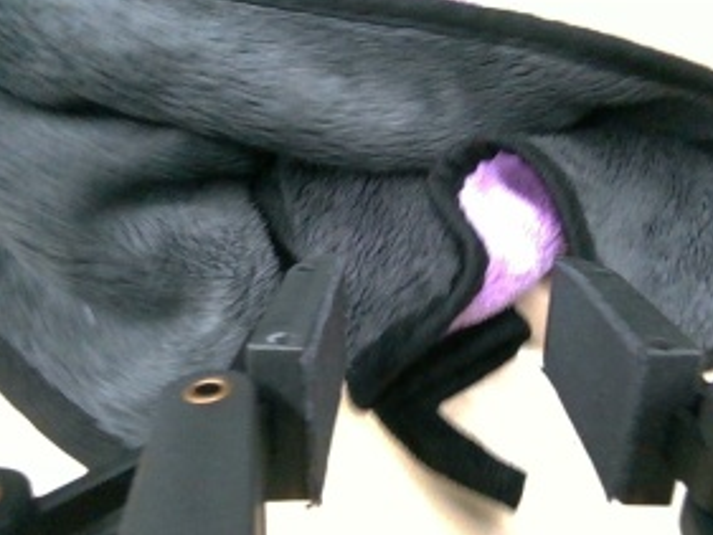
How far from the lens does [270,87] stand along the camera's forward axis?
137mm

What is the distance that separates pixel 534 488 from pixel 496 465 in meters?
0.011

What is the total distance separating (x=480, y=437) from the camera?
0.461 ft

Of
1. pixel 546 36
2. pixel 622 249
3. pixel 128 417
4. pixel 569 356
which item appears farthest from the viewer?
pixel 622 249

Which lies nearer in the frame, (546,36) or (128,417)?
(128,417)

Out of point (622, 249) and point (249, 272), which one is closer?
point (249, 272)

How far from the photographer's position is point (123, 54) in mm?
132

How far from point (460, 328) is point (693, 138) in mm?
94

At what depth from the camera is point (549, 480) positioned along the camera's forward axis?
0.439ft

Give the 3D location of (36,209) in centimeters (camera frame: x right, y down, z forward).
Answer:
(-6.9, -1.3, 12.3)

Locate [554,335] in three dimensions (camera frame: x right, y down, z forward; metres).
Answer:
(0.035, 0.012, 0.095)

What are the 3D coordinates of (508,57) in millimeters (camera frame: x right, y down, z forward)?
(41, -56, 144)

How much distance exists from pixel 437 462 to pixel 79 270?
0.315 feet

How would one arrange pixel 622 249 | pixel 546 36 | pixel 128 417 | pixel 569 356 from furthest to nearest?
pixel 622 249, pixel 546 36, pixel 128 417, pixel 569 356

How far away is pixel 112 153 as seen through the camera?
127 mm

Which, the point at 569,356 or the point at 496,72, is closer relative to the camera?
the point at 569,356

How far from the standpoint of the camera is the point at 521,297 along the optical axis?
6.11 inches

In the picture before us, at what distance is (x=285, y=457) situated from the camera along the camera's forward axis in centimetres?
7.2

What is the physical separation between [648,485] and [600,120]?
121 millimetres

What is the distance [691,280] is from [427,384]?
0.282 ft

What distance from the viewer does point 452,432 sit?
0.139 m

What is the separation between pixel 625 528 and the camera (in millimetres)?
127
